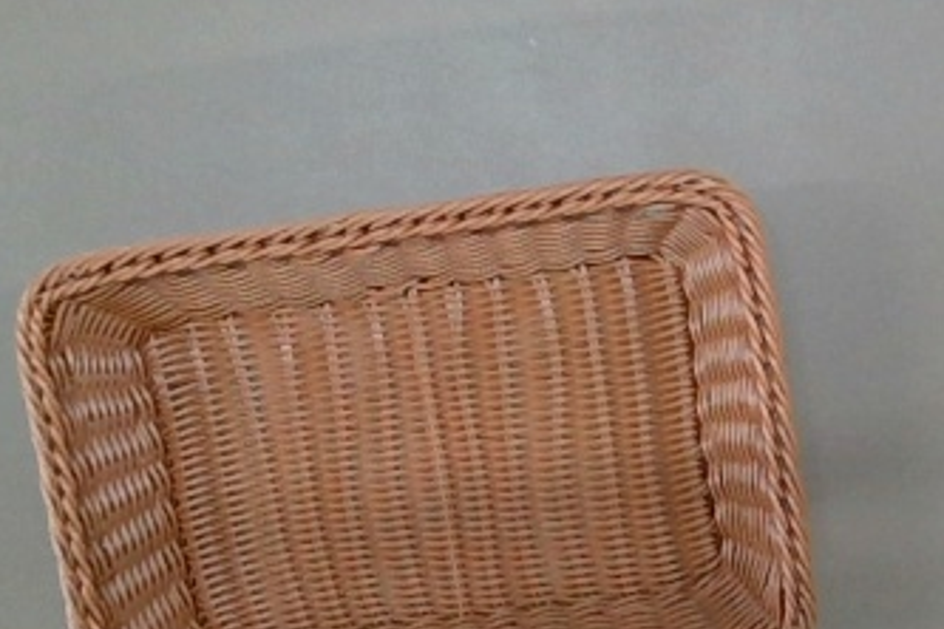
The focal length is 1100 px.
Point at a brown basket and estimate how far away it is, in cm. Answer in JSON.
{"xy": [443, 466], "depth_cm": 55.8}
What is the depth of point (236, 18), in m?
0.540
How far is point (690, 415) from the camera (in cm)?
55.7
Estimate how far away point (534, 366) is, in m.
0.554
